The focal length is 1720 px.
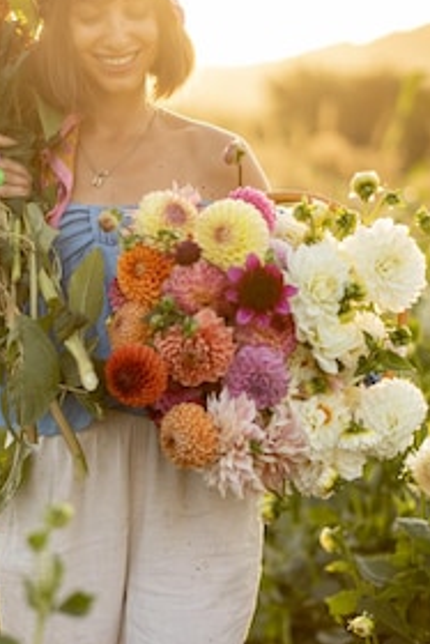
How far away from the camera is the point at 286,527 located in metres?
4.65

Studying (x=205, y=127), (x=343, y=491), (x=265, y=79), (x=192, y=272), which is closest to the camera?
(x=192, y=272)

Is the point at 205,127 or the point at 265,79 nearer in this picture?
the point at 205,127

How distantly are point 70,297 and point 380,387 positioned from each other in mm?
522

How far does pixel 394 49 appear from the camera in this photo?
35.3 ft

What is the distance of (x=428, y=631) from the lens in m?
3.11

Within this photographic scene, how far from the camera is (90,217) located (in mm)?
2921

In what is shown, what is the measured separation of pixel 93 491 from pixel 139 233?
47 centimetres

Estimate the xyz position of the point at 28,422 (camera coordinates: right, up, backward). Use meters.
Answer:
(-0.30, -0.16, -2.73)

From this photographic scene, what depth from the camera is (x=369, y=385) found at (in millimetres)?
2921

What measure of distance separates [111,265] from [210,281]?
9.9 inches

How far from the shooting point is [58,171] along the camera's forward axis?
294 cm

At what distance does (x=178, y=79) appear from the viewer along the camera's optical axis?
10.2ft

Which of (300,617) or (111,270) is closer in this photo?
(111,270)

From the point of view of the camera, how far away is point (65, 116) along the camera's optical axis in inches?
118

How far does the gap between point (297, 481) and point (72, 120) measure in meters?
0.76

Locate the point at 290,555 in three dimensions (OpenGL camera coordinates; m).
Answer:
(0.20, -0.61, -4.51)

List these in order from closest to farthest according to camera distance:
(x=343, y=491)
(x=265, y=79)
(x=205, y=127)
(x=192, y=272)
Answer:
(x=192, y=272)
(x=205, y=127)
(x=343, y=491)
(x=265, y=79)

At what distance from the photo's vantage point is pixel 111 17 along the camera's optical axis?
2959mm

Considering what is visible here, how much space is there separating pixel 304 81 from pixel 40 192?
24.4m

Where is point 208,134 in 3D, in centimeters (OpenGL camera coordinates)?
(-1, 34, -309)

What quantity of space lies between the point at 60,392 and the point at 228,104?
17830 millimetres

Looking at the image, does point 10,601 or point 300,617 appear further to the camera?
point 300,617
